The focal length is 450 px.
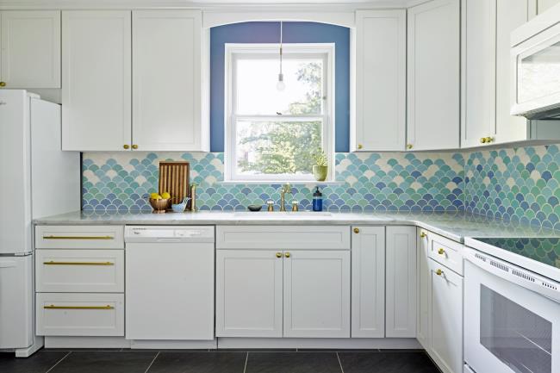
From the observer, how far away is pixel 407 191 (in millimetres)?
3545

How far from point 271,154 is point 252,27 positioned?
40.0 inches

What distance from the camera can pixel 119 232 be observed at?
295 centimetres

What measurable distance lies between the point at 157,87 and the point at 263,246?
4.53 feet

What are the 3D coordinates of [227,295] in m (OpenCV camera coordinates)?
(-0.35, 0.72, 2.96)

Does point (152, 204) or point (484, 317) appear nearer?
point (484, 317)

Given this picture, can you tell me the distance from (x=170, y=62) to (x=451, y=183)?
7.66 feet

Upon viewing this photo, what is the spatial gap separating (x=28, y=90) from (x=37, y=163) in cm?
65

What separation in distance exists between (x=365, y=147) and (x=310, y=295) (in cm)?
112

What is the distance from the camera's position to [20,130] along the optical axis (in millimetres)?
2811

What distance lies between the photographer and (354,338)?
119 inches

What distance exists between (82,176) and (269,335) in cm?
194

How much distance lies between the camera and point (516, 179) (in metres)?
2.85

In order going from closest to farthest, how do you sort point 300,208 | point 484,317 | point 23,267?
point 484,317 → point 23,267 → point 300,208

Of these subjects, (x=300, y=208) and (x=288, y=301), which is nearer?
(x=288, y=301)

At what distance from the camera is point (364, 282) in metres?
2.96

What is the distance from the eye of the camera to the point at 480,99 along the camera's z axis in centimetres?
264

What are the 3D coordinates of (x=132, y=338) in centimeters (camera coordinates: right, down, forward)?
(-98, 100, 296)

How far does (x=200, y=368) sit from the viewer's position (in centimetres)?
274

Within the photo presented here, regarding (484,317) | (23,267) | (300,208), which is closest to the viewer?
(484,317)

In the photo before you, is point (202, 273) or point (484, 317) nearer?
point (484, 317)

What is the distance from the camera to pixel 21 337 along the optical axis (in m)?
2.88

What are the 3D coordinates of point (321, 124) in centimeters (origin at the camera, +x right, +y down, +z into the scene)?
(34, -51, 367)
